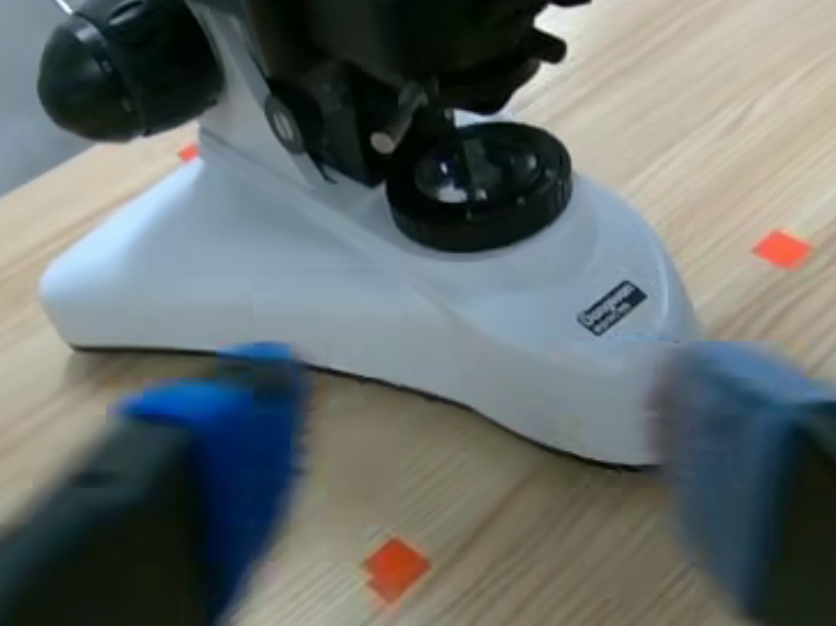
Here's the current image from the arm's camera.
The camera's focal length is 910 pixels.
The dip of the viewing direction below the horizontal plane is 40 degrees.
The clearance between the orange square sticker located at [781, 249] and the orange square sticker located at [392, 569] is 19.7 cm.
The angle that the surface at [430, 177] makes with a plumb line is 85 degrees.
